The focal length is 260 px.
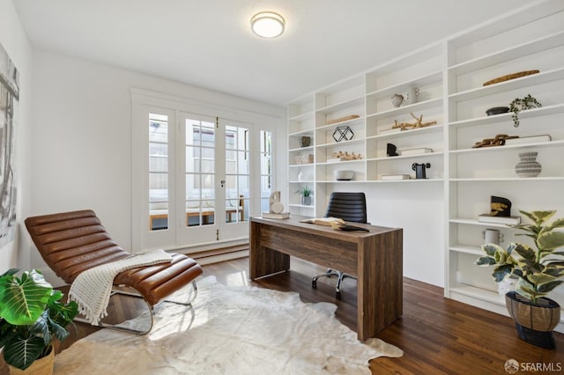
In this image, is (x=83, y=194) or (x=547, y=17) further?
(x=83, y=194)

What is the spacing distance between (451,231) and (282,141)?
312cm

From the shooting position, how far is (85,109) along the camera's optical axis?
118 inches

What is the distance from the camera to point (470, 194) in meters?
2.59

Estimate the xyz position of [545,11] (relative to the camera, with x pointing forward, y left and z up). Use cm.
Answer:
(210, -213, 143)

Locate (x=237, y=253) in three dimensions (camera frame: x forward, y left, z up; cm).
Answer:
(396, 68, -102)

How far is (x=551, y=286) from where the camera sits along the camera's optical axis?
5.60ft

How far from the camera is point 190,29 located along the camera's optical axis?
7.91 feet

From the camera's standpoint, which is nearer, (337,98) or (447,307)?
(447,307)

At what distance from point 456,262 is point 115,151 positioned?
4.06m

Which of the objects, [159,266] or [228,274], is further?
[228,274]

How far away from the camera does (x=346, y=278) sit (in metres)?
2.96

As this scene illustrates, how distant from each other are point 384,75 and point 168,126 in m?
2.98

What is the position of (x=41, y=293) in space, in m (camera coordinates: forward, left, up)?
(1.26, 1.17, -0.52)

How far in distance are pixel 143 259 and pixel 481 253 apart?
291cm

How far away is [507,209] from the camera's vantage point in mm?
2275

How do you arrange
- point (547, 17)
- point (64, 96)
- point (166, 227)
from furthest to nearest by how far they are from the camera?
1. point (166, 227)
2. point (64, 96)
3. point (547, 17)

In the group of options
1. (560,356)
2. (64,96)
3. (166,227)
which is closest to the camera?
(560,356)

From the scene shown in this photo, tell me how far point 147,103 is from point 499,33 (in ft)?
12.9

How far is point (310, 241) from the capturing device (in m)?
2.32

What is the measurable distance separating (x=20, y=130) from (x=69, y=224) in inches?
36.0

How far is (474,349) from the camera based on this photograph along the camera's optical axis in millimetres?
1698

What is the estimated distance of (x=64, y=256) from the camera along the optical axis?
6.89 feet
